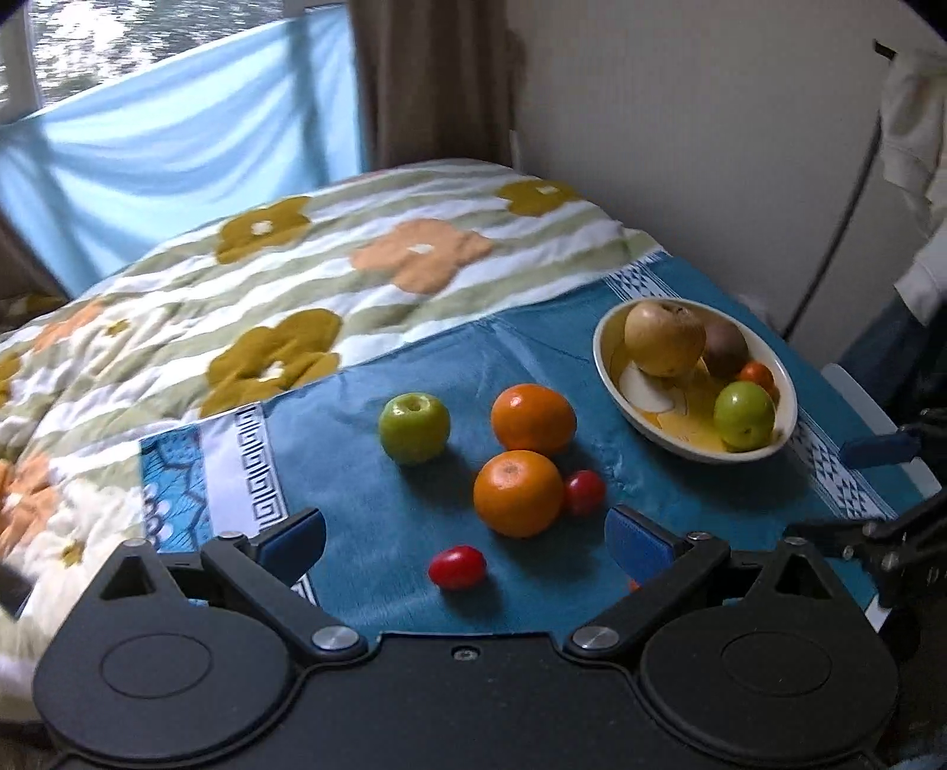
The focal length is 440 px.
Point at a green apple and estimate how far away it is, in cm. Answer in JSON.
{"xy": [414, 427], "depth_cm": 29.9}
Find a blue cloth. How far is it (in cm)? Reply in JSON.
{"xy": [367, 474], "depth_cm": 32.2}
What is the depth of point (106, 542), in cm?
45.6
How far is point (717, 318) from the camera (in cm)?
39.5
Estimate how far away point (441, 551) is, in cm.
26.3
